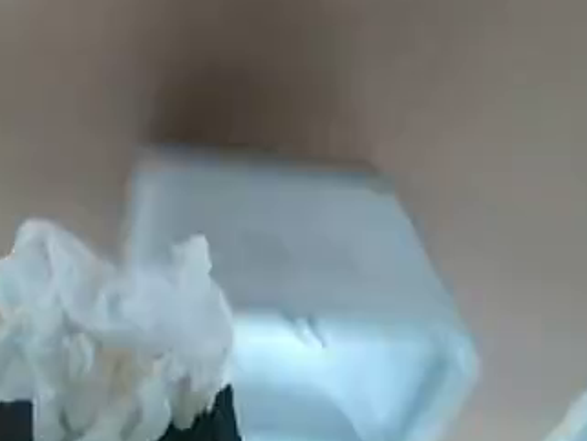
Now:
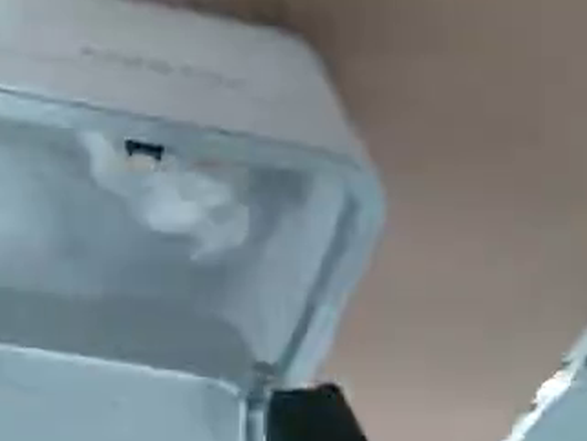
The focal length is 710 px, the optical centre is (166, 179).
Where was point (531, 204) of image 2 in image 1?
[557, 287]
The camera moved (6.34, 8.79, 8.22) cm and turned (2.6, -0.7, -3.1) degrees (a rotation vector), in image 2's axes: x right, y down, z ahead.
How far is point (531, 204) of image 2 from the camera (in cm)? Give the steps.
In image 1: (557, 287)
Lens distortion: small
With the camera's turn undone = (557, 287) rotated by (-2.6, 0.7, 3.1) degrees = (564, 343)
Shift in y = 343 − 204 = 139 px
Pixels from centre = 343 − 179 = 164 px
Depth = (focal length × move down − pixels from centre × move ahead) ÷ shift = (710 × 8.79 − 164 × 8.22) ÷ 139 = (6240.9 − 1348.08) ÷ 139 = 4892.82 ÷ 139 = 35.2 cm
